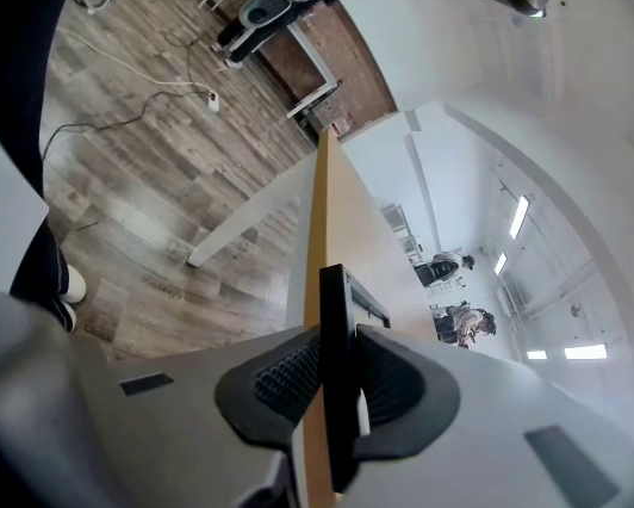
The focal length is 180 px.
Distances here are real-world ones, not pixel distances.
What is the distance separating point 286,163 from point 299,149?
55.7 centimetres

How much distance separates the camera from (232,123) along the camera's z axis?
47.24 inches

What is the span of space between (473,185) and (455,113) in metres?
2.36

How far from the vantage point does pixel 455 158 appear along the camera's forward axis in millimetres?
2838

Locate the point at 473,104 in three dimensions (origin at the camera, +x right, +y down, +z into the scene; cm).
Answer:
(221.7, -214.8, 149.2)

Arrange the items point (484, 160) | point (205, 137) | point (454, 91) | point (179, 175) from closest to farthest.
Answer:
point (179, 175) → point (205, 137) → point (454, 91) → point (484, 160)

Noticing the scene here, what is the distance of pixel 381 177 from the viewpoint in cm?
362.3

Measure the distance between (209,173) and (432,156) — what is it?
3937 mm

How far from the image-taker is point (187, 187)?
812 mm

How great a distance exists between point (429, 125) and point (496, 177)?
7.517ft

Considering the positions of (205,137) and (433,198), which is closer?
(205,137)

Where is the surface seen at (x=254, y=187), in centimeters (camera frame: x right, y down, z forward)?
(-46.8, -47.6, 125.2)

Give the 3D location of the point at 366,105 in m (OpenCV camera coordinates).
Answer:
(0.788, -2.541, 2.418)

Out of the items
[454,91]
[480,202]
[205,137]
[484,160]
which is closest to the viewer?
[205,137]

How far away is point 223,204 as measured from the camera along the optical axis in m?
0.99

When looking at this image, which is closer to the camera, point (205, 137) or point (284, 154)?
point (205, 137)

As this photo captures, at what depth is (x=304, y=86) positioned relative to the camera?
2133mm

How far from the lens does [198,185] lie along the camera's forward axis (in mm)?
870

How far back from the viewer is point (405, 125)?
2.54 m

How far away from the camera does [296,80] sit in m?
2.05

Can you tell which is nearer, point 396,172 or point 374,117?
point 374,117

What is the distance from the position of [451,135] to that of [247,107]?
3.57 metres

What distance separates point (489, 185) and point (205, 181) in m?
5.57
